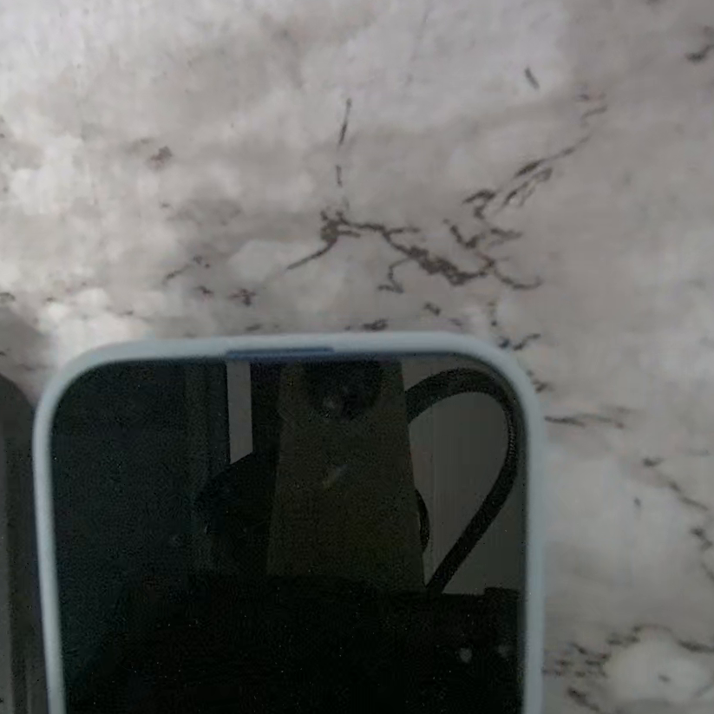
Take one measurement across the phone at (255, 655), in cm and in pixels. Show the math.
Real span ≈ 7.6 cm
Edge pixels: (46, 655), (540, 655)
Span in the image = 540 - 46 = 494 px
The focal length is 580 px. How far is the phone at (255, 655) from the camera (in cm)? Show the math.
Distance from the camera = focal length × real span / span in the image = 580 × 7.6 / 494 = 8.9 cm
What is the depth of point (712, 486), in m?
0.087
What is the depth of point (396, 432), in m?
0.089
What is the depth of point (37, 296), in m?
0.119
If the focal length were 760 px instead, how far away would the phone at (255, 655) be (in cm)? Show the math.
Distance from the camera = focal length × real span / span in the image = 760 × 7.6 / 494 = 11.7 cm
